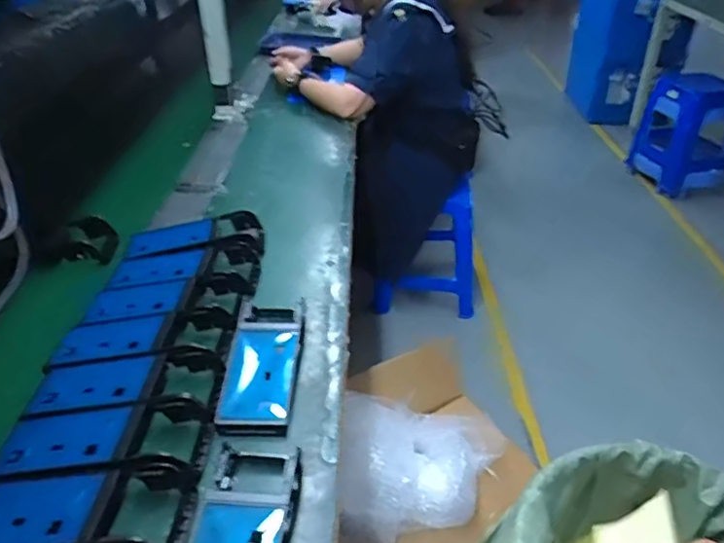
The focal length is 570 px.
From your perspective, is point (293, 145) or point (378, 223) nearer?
point (293, 145)

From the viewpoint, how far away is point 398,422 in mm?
1141

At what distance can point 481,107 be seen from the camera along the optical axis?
5.426ft

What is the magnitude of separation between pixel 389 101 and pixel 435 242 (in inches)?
22.62

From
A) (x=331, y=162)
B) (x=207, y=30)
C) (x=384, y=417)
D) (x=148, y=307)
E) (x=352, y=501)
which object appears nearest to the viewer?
(x=148, y=307)

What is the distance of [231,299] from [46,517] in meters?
0.367

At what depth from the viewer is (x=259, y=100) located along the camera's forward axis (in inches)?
61.81

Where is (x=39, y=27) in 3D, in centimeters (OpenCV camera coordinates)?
(-131.2, -99.5, 241.7)

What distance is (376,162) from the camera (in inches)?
72.65

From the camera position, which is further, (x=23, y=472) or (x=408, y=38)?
(x=408, y=38)

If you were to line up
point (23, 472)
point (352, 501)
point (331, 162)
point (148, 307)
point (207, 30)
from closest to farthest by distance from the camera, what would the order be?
1. point (23, 472)
2. point (148, 307)
3. point (352, 501)
4. point (331, 162)
5. point (207, 30)

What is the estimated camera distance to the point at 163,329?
74.5cm

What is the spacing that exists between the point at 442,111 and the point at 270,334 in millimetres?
1131

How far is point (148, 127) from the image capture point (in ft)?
4.723

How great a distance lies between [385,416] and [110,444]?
24.69 inches

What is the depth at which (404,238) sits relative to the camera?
203.3cm

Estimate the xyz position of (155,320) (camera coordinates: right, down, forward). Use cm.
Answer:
(-26.6, 6.3, 75.6)

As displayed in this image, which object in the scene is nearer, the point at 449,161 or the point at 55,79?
the point at 55,79

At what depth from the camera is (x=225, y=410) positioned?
0.657 metres

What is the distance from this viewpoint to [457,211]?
188.3 centimetres

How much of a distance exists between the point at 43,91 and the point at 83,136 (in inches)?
4.66

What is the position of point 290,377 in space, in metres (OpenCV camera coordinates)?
(-0.086, 0.127, 0.696)

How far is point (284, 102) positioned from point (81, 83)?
48.2 centimetres
